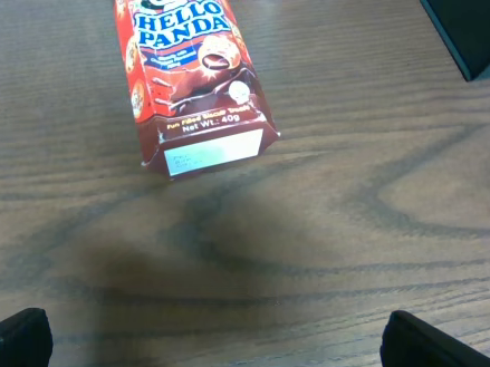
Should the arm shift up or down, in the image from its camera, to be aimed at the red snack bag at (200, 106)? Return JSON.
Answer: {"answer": "up"}
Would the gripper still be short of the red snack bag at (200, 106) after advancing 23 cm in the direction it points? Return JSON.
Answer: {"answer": false}
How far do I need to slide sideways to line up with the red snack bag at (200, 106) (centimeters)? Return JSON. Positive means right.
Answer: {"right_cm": -0.6}
